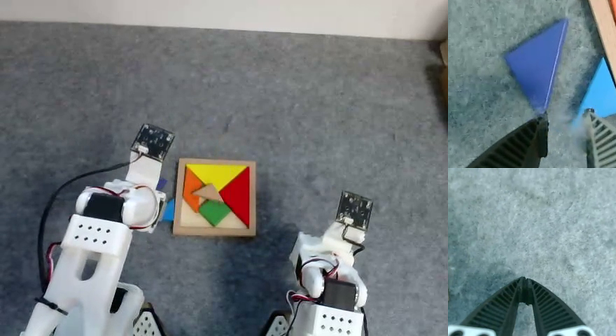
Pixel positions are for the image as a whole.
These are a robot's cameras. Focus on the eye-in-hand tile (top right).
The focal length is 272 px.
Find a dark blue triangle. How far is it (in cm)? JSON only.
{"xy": [537, 64], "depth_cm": 17.0}
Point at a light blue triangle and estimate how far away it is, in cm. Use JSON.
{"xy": [601, 96], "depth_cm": 16.5}
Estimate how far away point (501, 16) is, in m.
0.18
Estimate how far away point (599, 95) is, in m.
0.17
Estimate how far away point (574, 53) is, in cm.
17.6
